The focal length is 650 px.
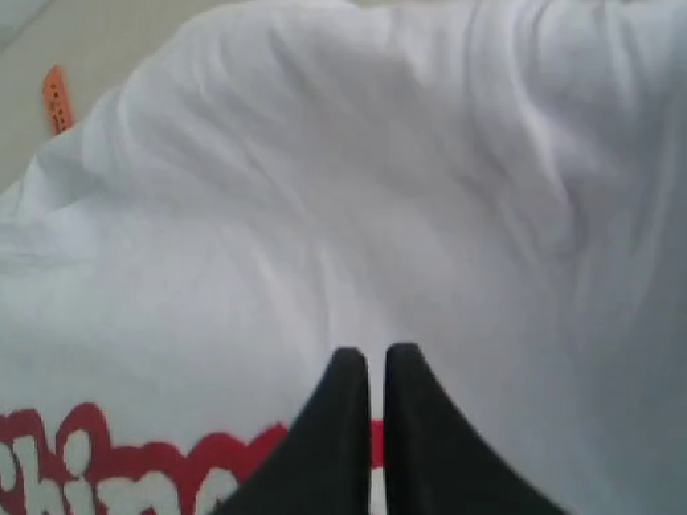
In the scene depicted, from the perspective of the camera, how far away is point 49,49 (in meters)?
0.317

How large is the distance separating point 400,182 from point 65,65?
198 mm

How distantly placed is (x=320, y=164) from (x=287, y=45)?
0.038 m

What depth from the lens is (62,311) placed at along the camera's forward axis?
0.294 m

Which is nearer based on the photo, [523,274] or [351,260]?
[523,274]

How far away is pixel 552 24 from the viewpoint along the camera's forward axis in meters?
0.164

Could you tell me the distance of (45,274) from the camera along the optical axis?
11.67 inches

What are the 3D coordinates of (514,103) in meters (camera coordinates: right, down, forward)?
(0.046, -0.041, 0.171)

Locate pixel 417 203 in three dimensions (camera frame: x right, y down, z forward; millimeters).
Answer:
(22, -16, 190)

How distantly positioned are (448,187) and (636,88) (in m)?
0.055

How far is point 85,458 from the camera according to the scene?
0.283m

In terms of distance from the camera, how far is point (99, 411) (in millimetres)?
279

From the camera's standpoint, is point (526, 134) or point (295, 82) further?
point (295, 82)

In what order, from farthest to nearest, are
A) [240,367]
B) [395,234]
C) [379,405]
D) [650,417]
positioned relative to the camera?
[240,367] → [395,234] → [650,417] → [379,405]

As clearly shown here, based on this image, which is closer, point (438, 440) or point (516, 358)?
point (438, 440)

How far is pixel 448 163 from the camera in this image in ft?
0.601

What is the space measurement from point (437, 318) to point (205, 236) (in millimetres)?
98

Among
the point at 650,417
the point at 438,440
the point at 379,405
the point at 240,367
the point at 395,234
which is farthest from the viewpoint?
the point at 240,367

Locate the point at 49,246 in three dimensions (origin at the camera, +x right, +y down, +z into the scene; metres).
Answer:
(-0.127, -0.005, 0.291)

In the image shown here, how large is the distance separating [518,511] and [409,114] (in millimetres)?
137

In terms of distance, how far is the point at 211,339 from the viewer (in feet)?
0.781

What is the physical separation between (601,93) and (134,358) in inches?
7.83

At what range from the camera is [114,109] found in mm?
228
